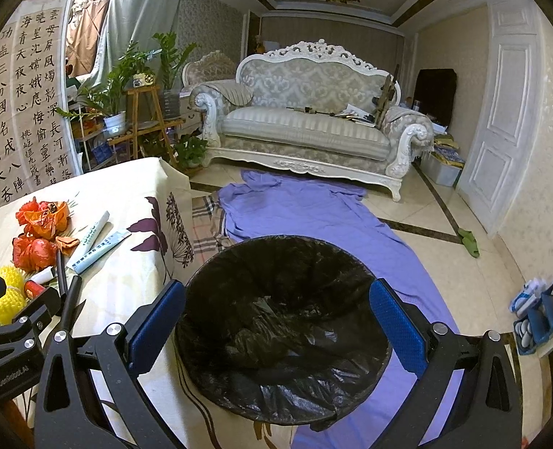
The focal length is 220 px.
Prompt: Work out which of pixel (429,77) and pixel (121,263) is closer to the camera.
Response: pixel (121,263)

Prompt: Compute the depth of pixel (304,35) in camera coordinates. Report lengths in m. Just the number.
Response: 3.61

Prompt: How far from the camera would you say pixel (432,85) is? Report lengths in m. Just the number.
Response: 2.30

